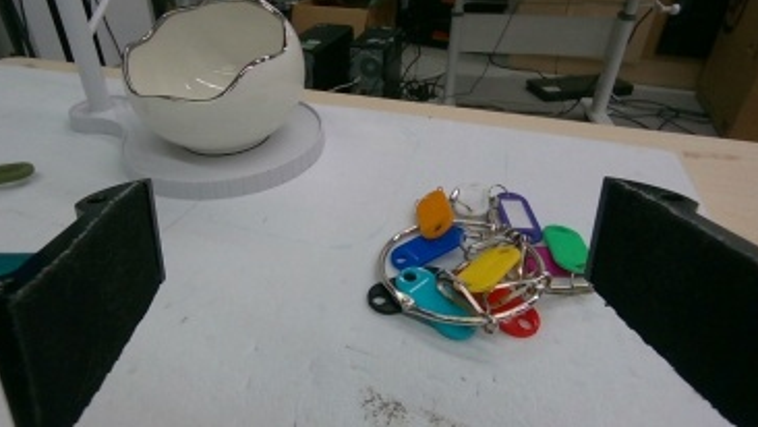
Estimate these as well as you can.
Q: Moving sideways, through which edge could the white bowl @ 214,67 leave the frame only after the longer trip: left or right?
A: right
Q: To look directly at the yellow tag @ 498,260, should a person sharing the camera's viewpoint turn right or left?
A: right
